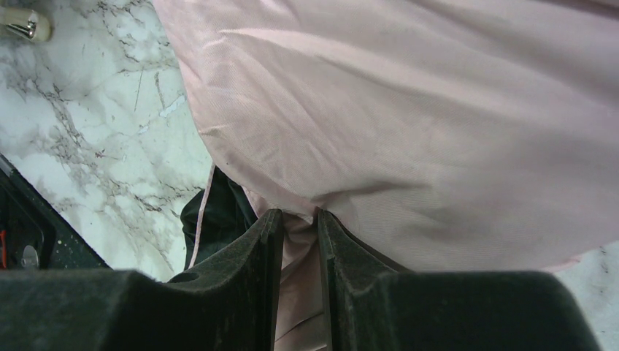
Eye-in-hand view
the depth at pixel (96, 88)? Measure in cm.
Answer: about 24.7 cm
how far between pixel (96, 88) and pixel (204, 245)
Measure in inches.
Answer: about 6.9 in
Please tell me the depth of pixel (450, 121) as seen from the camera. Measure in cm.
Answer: about 12.3 cm
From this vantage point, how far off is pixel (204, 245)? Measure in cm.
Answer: about 16.3 cm
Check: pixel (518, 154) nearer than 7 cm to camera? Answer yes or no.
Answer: no
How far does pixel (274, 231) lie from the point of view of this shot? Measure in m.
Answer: about 0.118 m
